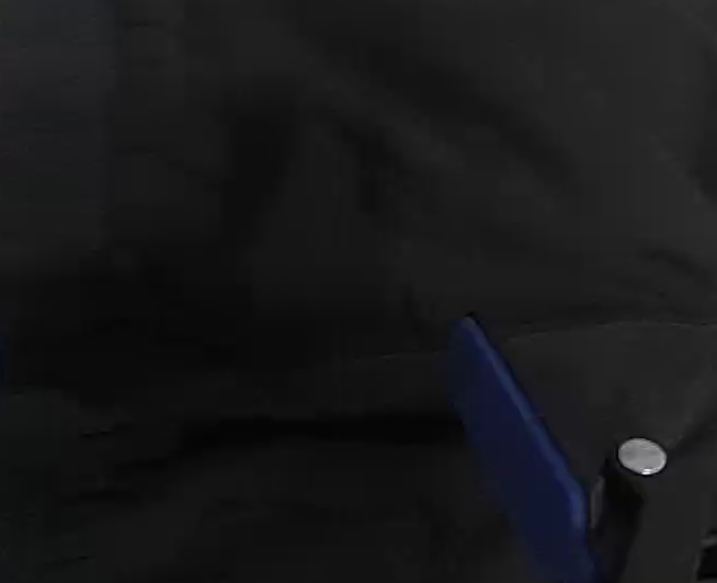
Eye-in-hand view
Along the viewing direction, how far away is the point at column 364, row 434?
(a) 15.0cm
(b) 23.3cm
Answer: a
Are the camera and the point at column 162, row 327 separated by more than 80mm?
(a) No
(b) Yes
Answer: b
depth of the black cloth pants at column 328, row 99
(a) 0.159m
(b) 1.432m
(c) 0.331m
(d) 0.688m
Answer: a
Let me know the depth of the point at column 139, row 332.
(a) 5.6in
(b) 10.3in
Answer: a
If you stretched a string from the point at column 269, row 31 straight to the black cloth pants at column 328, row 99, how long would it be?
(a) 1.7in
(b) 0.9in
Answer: b
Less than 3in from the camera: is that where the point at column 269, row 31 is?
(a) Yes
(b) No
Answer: b
